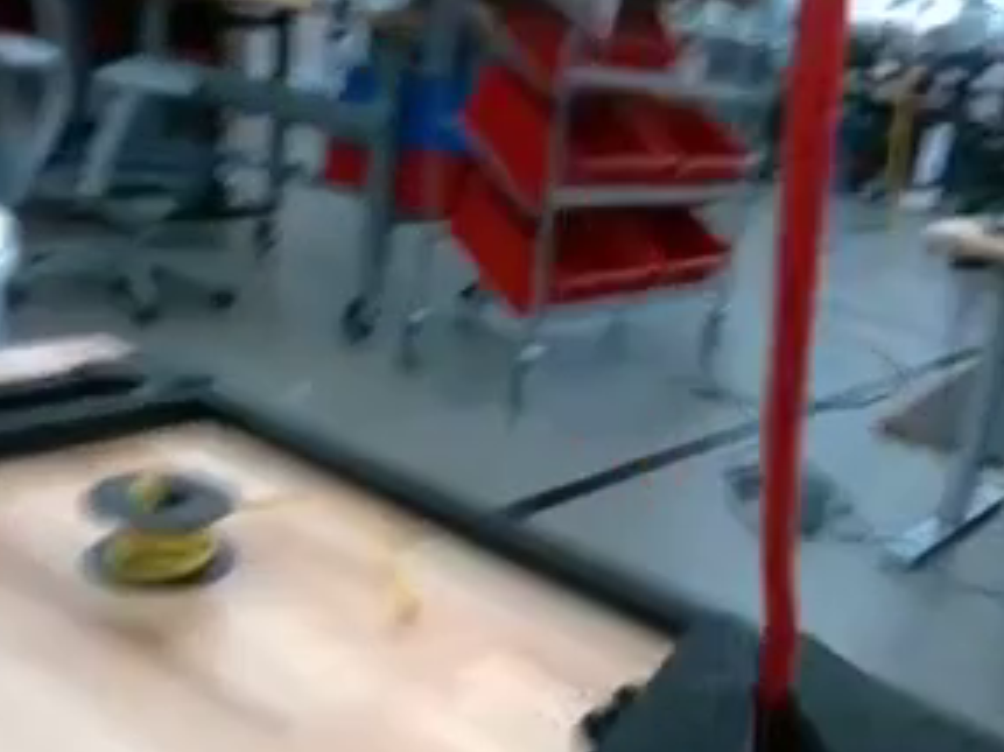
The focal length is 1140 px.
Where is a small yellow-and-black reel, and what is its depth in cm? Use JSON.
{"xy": [162, 554], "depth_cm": 53.1}
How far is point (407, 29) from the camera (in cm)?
334.6
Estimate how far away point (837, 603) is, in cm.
238.6
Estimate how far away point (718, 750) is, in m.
0.08
